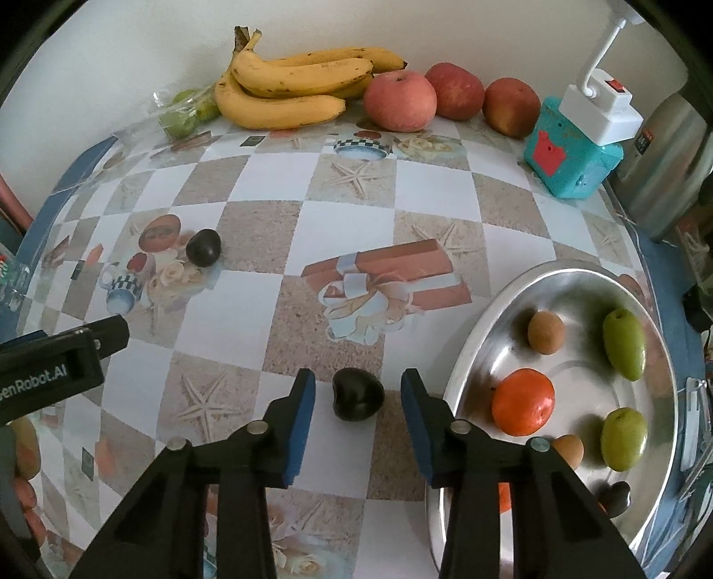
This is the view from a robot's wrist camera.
Q1. How far off is the point at (530, 367) from the shiny metal bowl @ (467, 355)? Tell me briefly.
A1. I'd say 65 mm.

Q2. What's the depth to the point at (530, 367)? Tell me briefly.
A2. Around 142 mm.

Q3. Which object, the point at (493, 91) or the point at (331, 483), has more distance to the camera? Tell me briefly.
A3. The point at (493, 91) sits farther back.

Q4. How much more distant than the shiny metal bowl @ (467, 355) is the point at (453, 245)? Tell me briefly.
A4. Around 60 mm, I think.

Q5. please estimate depth for the point at (349, 100)
Tell me briefly.
A5. It's roughly 250 mm from the lens.

Q6. Based on this photo, what's the distance between the point at (349, 100) and the point at (453, 245)? Tell me briefly.
A6. Somewhere around 222 mm.

Q7. From the camera's point of view, is the point at (310, 82) more than 100 mm away?
A7. yep

